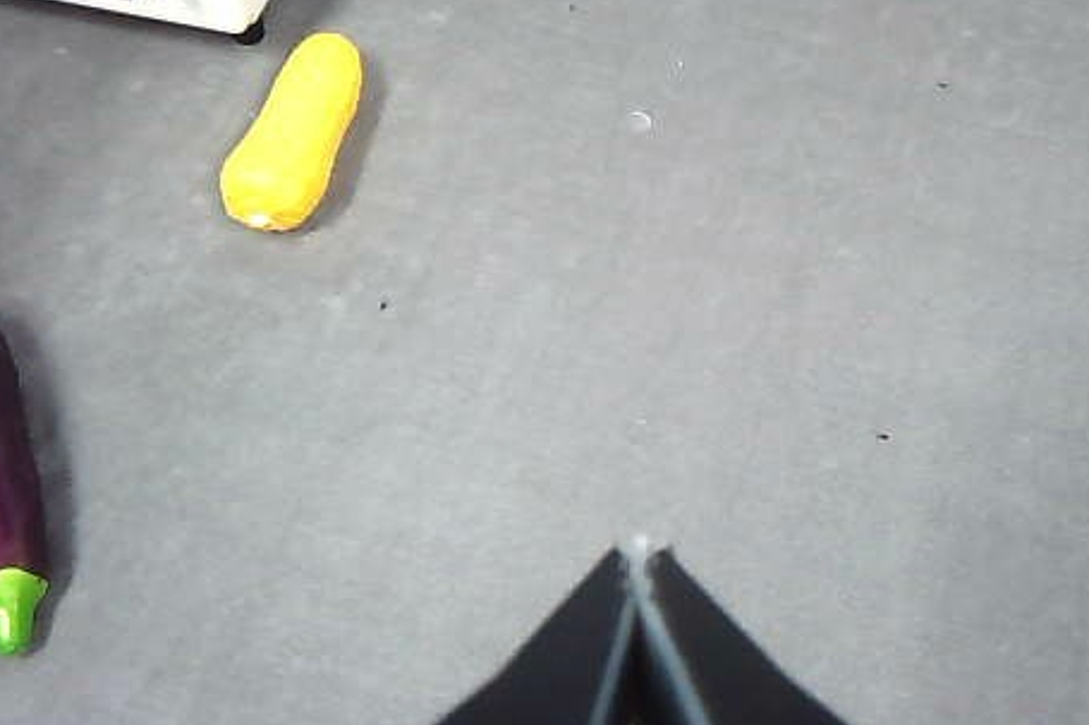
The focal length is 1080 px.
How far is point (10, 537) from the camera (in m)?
0.425
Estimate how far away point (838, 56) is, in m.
0.633
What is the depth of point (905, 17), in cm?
65.4
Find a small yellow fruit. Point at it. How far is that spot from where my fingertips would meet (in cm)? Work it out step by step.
Where the fingertips would meet: at (645, 573), depth ~ 13.4 cm
Small yellow fruit: at (274, 183), depth ~ 51.5 cm
Ahead = object depth - fingertip depth = 51.5 - 13.4 = 38.1 cm
Right of the fingertips ~ -17.7 cm
Down from the fingertips ~ -11.3 cm
Straight-line distance = sqrt(ahead**2 + right**2 + down**2) = sqrt(38.1**2 + (-17.7)**2 + (-11.3)**2) = 43.5 cm
